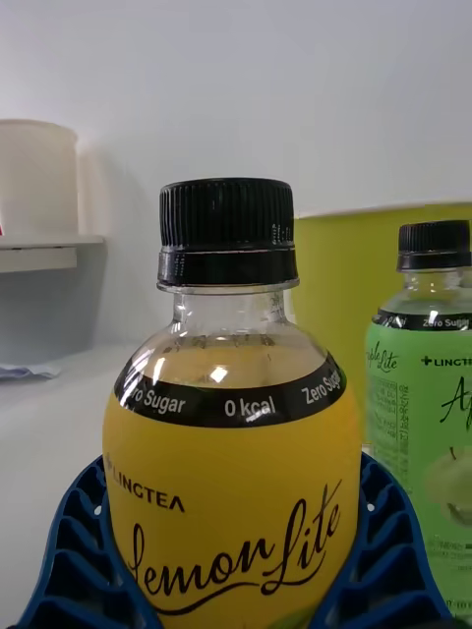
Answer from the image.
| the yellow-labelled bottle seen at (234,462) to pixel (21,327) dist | 1342 millimetres |
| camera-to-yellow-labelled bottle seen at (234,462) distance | 80 millimetres |
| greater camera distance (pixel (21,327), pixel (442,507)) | Pixel (21,327) |
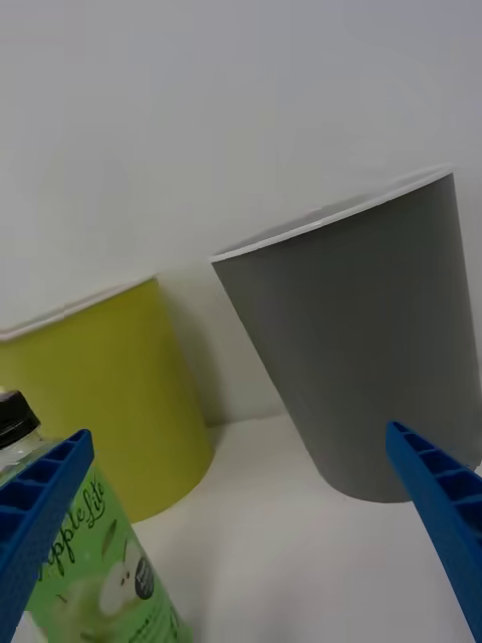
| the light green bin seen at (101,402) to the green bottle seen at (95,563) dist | 184 millimetres |
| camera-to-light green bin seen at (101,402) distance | 370 millimetres |
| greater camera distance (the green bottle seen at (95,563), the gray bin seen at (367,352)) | The gray bin |
